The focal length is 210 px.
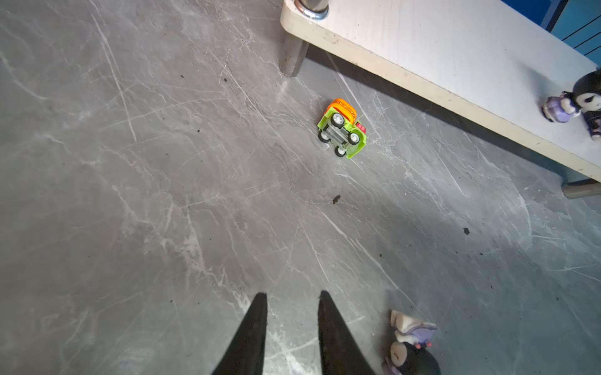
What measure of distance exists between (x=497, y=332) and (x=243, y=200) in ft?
0.951

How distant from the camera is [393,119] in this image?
0.256 m

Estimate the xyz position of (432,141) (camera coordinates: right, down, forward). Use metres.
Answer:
(0.176, -0.050, 0.266)

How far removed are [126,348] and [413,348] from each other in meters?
0.201

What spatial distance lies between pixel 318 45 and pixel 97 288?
0.232 meters

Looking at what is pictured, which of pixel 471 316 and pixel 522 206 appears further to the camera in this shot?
pixel 522 206

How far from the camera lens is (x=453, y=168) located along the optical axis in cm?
26.5

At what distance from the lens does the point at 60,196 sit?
14.4cm

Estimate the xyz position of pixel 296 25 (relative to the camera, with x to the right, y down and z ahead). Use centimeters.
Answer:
(0.3, -11.9, 16.9)

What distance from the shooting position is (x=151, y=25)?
0.646ft

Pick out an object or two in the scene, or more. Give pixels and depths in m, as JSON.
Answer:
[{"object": "tipped car", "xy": [341, 128], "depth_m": 0.197}, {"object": "shelf", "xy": [455, 58], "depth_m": 0.212}]

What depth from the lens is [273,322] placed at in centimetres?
16.1

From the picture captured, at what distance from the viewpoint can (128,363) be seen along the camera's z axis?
0.132 meters

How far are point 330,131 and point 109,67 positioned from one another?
197 millimetres

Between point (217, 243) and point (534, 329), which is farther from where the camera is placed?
point (534, 329)

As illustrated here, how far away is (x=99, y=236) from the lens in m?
0.144

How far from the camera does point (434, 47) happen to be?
20.6cm
